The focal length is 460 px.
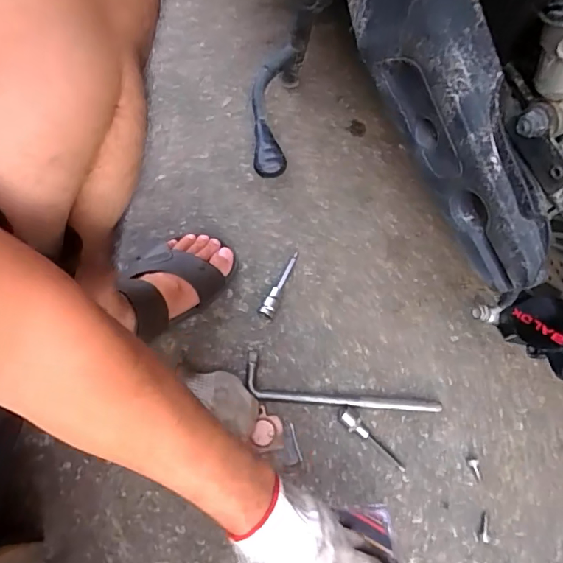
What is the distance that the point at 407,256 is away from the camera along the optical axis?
0.637 meters

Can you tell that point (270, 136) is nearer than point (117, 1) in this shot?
No

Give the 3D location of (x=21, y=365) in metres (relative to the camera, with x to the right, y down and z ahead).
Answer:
(-0.134, 0.043, 0.236)

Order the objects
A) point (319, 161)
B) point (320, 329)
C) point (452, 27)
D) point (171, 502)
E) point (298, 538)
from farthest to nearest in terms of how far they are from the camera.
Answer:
point (319, 161), point (320, 329), point (171, 502), point (298, 538), point (452, 27)

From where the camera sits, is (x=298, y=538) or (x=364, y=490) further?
(x=364, y=490)

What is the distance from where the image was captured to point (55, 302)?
235 mm

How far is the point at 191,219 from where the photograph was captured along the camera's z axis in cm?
64.6

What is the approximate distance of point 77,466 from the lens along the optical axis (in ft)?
1.809

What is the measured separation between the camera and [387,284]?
0.622 meters

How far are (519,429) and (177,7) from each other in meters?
0.819

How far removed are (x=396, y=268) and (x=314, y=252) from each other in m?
0.114

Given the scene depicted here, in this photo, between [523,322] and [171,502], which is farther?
[171,502]

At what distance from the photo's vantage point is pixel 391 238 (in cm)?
64.2

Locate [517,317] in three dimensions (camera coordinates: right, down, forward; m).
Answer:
(0.197, 0.030, 0.385)

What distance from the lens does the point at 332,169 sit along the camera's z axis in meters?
0.679

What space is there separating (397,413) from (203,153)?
45.3 centimetres

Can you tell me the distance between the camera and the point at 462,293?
628 millimetres

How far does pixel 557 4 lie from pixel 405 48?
10.2 cm

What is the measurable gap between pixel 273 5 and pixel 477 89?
23.77 inches

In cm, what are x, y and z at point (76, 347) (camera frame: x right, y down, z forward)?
(-10.9, 3.5, 24.4)

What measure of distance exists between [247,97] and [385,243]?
31.3 centimetres

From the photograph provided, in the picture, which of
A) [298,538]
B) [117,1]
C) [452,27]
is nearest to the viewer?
[117,1]

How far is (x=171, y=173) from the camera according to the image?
2.191 ft
